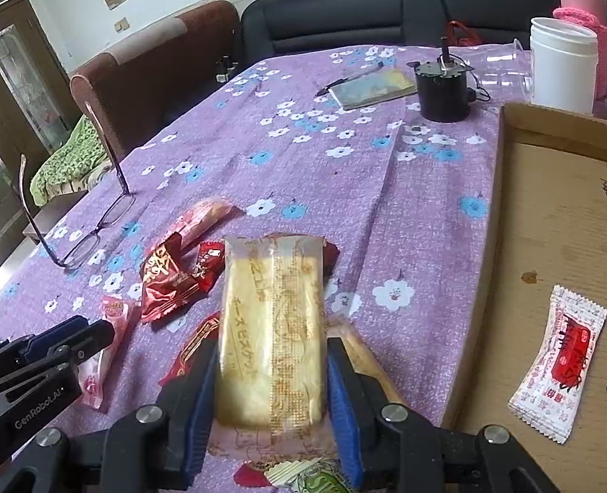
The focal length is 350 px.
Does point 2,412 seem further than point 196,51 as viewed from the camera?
No

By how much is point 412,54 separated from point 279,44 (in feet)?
3.85

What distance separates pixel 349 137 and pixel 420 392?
269mm

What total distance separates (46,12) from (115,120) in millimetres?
2431

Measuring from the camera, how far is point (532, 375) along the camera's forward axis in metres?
0.13

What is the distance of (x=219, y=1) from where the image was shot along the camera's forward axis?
4.998 feet

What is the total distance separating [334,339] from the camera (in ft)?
0.39

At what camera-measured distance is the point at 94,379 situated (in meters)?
0.20

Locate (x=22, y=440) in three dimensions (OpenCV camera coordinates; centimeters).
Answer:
(-12.4, 8.7, 9.7)

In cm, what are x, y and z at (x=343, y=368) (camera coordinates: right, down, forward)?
(1.2, 3.7, 10.0)

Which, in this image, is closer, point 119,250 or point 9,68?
point 119,250

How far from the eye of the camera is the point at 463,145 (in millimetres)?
291

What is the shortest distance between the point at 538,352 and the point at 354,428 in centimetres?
13.7

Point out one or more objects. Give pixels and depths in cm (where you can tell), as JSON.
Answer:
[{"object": "desk", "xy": [330, 171], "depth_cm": 30.9}, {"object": "yellow biscuit pack", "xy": [271, 322], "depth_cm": 11.6}, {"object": "cardboard tray", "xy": [572, 215]}]

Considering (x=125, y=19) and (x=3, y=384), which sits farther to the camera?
(x=125, y=19)

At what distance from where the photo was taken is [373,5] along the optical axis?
44.83 inches

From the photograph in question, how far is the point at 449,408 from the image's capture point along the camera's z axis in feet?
0.40

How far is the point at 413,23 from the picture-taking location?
1095 mm
